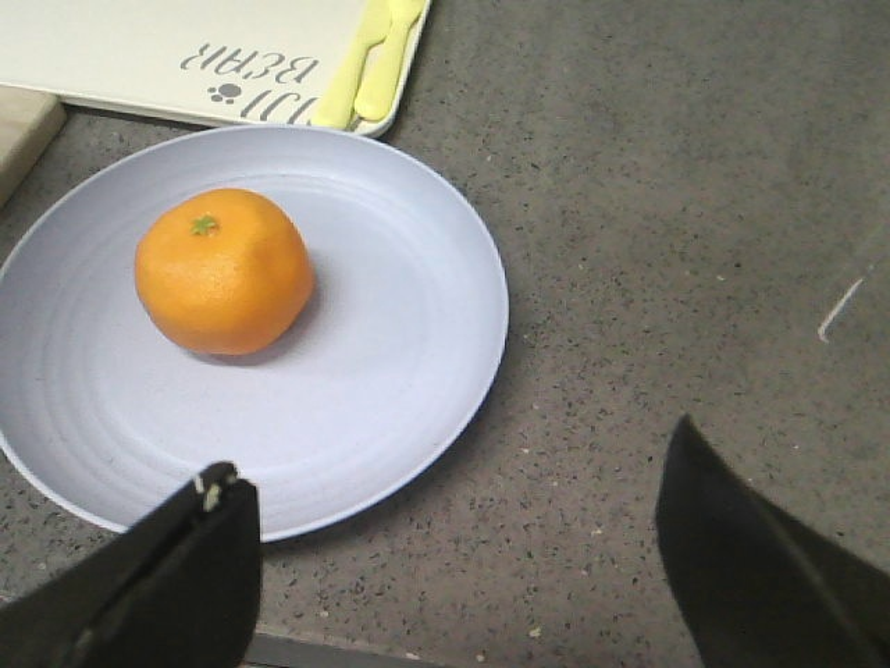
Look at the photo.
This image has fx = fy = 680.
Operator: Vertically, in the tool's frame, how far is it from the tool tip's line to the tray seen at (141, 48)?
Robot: That's 7.8 centimeters up, gripper frame.
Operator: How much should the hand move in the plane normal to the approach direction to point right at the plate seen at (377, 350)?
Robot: The sideways and vertical offset from the gripper's axis to the plate seen at (377, 350) is 3.5 centimeters to the left and 5.8 centimeters down.
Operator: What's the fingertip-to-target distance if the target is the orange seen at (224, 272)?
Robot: The gap is 19.5 centimeters.
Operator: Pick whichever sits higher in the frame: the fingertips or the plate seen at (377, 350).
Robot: The plate seen at (377, 350) is higher in the frame.
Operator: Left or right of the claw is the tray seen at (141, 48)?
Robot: Left, I think.
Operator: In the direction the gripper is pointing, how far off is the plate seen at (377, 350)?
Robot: That'd be 20.1 centimeters.
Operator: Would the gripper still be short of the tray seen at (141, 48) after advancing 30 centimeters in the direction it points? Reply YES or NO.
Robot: YES
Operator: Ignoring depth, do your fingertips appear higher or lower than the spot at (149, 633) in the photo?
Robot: In the photo, the fingertips appear higher than the spot at (149, 633).
